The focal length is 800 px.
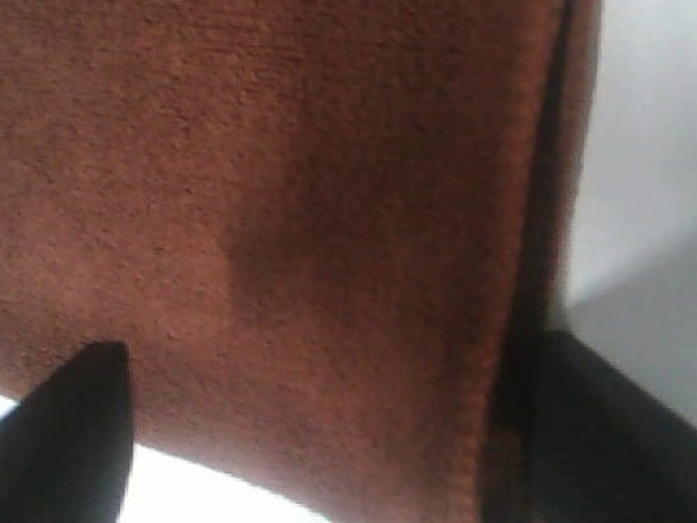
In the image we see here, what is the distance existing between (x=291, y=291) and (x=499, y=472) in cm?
4.4

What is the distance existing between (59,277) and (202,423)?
0.04 m

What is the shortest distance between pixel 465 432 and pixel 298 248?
0.04m

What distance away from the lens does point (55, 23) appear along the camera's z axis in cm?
13.8

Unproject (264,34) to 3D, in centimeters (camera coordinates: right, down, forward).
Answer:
(-1.3, -3.5, 12.1)

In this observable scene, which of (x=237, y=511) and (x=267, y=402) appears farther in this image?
(x=237, y=511)

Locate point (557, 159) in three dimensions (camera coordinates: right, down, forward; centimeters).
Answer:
(2.9, -1.4, 11.1)

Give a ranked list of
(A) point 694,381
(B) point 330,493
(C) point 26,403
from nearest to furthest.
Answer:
(C) point 26,403 → (A) point 694,381 → (B) point 330,493

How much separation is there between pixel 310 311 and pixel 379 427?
0.02m

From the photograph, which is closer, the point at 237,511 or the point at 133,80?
the point at 133,80

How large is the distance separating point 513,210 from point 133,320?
8.1 cm

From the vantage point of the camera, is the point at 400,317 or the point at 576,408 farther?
the point at 400,317

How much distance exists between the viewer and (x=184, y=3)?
12.5 cm

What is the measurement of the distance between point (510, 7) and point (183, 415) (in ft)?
0.32

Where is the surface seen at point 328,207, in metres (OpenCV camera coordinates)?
(-0.003, -0.009, 0.128)

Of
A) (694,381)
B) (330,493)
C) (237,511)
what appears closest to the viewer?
(694,381)

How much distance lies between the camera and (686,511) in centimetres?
7.8

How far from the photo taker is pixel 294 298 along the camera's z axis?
0.454ft

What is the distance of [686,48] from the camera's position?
0.335ft

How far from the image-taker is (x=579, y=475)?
105 millimetres

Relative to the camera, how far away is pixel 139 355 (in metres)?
0.16

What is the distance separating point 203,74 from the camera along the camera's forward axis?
12.9 centimetres

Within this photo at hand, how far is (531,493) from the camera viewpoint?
0.13 meters
